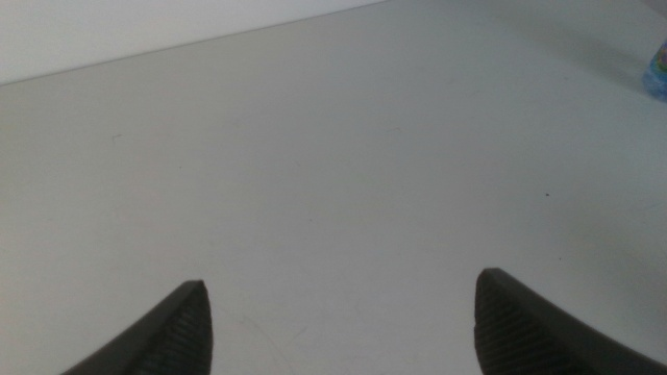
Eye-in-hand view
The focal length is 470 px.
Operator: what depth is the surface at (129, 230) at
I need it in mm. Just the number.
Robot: 391
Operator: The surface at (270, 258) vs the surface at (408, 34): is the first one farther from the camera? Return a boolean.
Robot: False
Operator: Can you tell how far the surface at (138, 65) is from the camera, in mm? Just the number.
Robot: 520
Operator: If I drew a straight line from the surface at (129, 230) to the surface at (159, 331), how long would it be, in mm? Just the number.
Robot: 333
